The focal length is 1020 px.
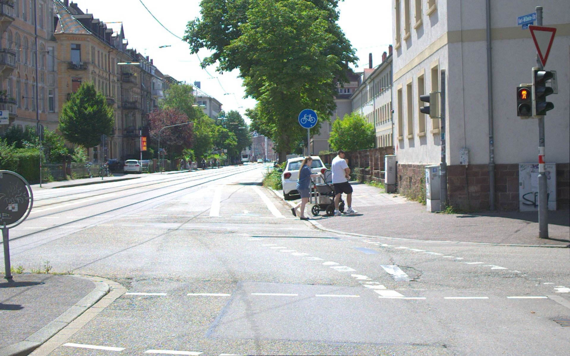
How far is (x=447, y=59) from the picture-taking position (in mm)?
24435

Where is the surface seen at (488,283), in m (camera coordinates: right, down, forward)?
(2.52, 1.33, 12.50)

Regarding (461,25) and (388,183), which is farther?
(388,183)

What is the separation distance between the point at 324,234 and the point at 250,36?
34.3 m

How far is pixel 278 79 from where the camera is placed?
51.8m

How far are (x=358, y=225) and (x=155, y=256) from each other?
26.5ft

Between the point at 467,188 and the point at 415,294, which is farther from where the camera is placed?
the point at 467,188

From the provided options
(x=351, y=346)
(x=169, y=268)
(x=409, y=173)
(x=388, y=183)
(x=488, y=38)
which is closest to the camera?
(x=351, y=346)

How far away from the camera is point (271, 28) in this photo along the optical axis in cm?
5284

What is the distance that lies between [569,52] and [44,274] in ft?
45.6

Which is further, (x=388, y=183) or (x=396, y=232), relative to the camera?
(x=388, y=183)

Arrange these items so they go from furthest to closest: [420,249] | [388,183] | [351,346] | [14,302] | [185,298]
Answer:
[388,183], [420,249], [185,298], [14,302], [351,346]

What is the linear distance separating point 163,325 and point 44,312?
4.34 ft

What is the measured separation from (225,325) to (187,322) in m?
0.44

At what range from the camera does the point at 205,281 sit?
12116 millimetres

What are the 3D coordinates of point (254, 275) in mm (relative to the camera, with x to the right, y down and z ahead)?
(-358, 1270, 12900)

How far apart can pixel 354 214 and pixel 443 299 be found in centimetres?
1494

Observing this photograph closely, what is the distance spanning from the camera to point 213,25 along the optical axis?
201ft

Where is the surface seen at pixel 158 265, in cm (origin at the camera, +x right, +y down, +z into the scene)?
(-174, 126, 1414)

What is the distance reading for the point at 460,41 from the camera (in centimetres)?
2317

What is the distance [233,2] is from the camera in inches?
2458

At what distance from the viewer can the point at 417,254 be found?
1577cm

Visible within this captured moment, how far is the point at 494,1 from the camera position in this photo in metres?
22.9
